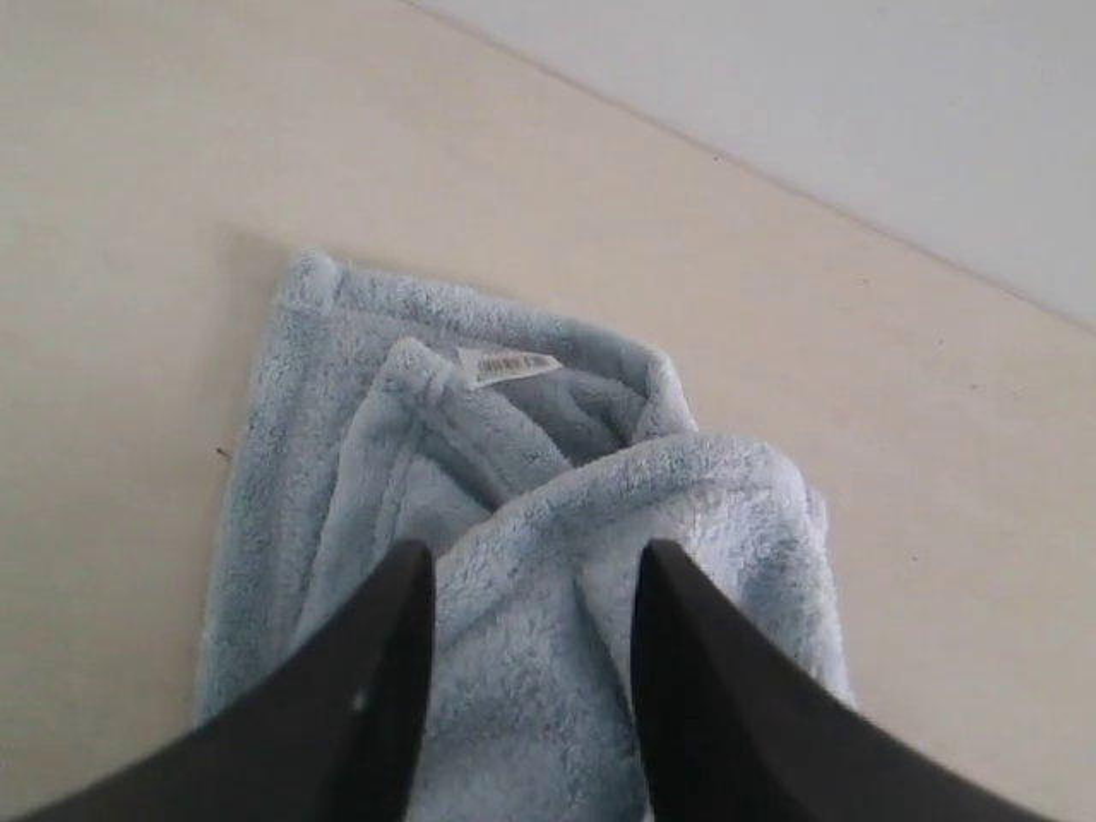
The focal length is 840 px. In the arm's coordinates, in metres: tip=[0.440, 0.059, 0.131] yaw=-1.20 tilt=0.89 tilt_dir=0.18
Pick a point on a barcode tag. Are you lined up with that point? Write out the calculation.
Barcode tag: pixel (485, 369)
Where the gripper would land if it went straight down: (422, 723)
Gap right in the picture ~ 0.011 m
Gap up in the picture ~ 0.112 m
Picture right, in the arm's axes = (cos(yaw), sin(yaw)) = (cos(-1.20), sin(-1.20)) = (0.362, -0.932)
Picture up, in the arm's axes = (-sin(yaw), cos(yaw)) = (0.932, 0.362)
Move = gap right * picture right + gap up * picture up = 0.011 * (0.362, -0.932) + 0.112 * (0.932, 0.362) = (0.108, 0.030) m
Goal = tip + move = (0.440, 0.059) + (0.108, 0.030) = (0.548, 0.089) m
Distance to move = sqrt(0.108**2 + 0.030**2) = 0.112 m
Lined up (within 0.02 m)? 0.112 >= 0.02, so no
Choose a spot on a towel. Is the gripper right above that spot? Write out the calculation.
Towel: pixel (507, 435)
Where the gripper would land if it went straight down: (422, 723)
Gap right in the picture ~ 0.018 m
Gap up in the picture ~ 0.082 m
Picture right, in the arm's axes = (cos(yaw), sin(yaw)) = (cos(-1.20), sin(-1.20)) = (0.362, -0.932)
Picture up, in the arm's axes = (-sin(yaw), cos(yaw)) = (0.932, 0.362)
Move = gap right * picture right + gap up * picture up = 0.018 * (0.362, -0.932) + 0.082 * (0.932, 0.362) = (0.083, 0.013) m
Goal = tip + move = (0.440, 0.059) + (0.083, 0.013) = (0.523, 0.072) m
Distance to move = sqrt(0.083**2 + 0.013**2) = 0.084 m
Lined up (within 0.02 m)? 0.084 >= 0.02, so no
